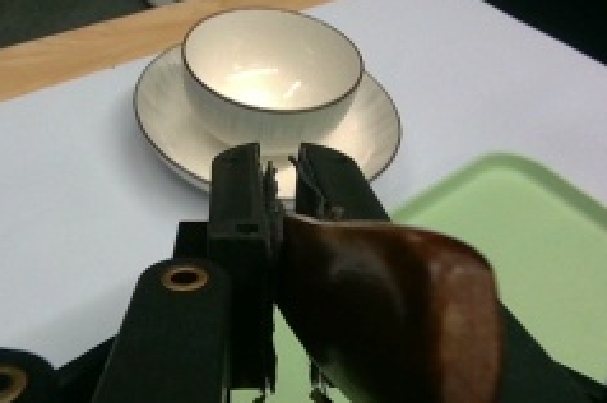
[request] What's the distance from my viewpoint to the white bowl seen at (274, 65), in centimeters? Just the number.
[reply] 39.5
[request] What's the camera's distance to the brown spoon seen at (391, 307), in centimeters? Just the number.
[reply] 5.9
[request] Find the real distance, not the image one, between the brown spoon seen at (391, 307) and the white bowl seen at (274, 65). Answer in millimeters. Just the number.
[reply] 349
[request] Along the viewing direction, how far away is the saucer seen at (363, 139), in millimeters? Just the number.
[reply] 385
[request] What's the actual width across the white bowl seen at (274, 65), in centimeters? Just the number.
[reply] 11.1
